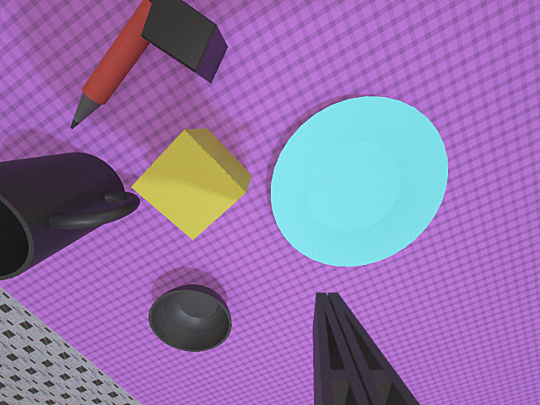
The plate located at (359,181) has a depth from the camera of 20.4 centimetres.
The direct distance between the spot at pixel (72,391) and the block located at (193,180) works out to 250.9 centimetres.
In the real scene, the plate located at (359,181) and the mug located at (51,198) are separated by 23.9 centimetres, point to point.
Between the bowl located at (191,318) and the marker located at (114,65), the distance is 26.5 centimetres.
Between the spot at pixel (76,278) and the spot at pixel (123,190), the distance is 13.3 centimetres.
